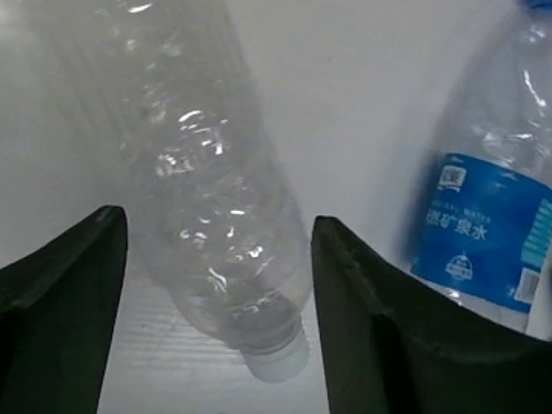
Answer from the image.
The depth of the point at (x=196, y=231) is 268 millimeters.
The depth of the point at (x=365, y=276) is 103 millimeters.
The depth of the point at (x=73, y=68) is 229 millimeters.
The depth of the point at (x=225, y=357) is 288 millimeters.
